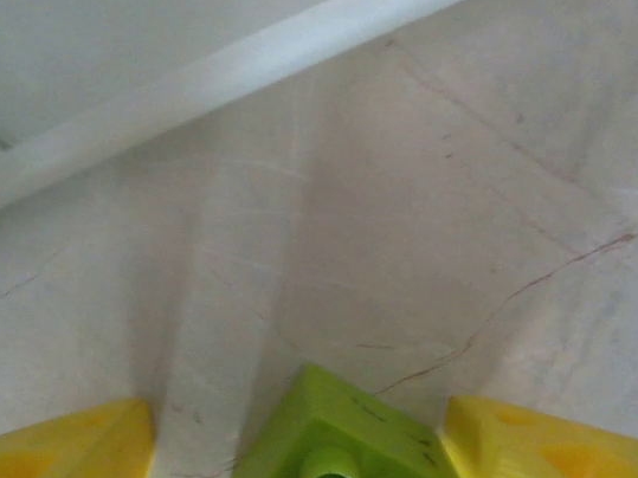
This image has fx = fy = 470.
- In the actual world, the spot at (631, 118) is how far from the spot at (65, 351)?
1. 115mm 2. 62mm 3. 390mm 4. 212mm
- 1
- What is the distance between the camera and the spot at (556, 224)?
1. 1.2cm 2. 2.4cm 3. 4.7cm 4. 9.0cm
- 4
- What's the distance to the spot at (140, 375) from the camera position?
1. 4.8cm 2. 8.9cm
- 2
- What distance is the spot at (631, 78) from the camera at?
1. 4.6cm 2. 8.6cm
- 2
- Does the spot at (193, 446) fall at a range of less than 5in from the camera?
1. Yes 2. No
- 1
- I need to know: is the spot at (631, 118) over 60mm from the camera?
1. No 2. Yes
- 2
